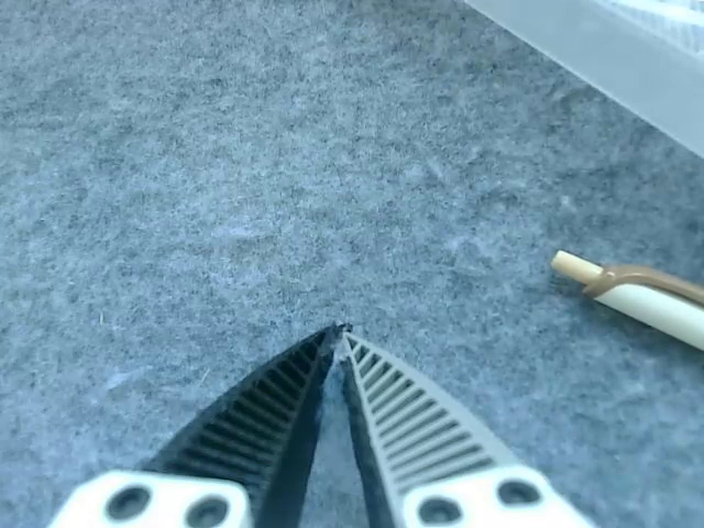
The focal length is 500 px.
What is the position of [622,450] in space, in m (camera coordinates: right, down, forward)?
(0.071, 0.049, 0.131)

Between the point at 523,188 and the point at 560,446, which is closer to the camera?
the point at 560,446

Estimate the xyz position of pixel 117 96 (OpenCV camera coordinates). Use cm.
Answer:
(-8.6, -6.1, 18.1)

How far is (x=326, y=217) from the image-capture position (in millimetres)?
159

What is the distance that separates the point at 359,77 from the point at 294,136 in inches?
1.20

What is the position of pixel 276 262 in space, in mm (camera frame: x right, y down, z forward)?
(-25, -1, 157)

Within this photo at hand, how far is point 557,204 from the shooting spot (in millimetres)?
151

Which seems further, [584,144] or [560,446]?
[584,144]

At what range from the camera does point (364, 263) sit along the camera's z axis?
6.04 inches

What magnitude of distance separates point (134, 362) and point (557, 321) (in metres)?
0.127

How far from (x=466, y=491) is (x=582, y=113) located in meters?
0.127

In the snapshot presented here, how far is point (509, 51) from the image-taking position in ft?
0.544

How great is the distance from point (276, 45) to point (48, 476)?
6.20 inches

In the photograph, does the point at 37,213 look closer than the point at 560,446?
No

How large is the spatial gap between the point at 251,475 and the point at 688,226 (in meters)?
0.137

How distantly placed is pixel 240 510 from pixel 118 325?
104mm

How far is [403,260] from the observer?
0.499ft

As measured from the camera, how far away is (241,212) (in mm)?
163

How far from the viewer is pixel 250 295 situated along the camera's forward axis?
15.5 centimetres

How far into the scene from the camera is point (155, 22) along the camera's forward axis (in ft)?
0.615

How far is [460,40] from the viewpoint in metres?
0.169
